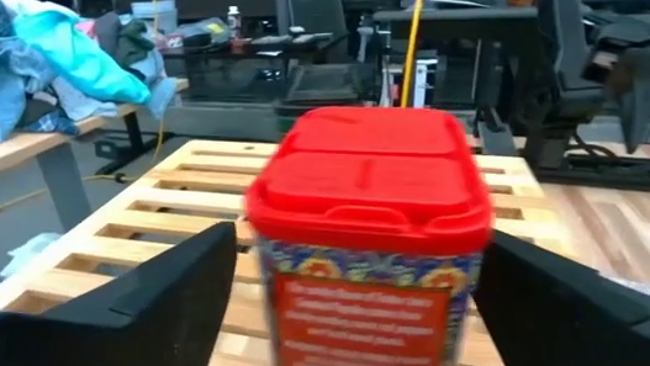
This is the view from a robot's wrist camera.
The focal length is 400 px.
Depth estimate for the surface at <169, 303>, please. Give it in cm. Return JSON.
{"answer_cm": 6.8}

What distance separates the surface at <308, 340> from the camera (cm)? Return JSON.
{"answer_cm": 9.3}

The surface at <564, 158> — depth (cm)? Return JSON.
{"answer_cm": 61.8}

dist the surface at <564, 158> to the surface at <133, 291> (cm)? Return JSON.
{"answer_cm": 68.0}

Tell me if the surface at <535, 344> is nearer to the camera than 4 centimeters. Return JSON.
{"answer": false}

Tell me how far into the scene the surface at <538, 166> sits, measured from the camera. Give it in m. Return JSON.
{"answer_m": 0.607}

